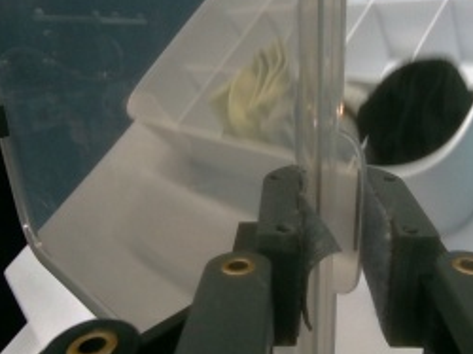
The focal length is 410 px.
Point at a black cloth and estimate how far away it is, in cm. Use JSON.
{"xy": [413, 112], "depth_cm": 20.6}
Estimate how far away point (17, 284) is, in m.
0.427
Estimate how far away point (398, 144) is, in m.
0.200
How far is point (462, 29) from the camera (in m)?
0.288
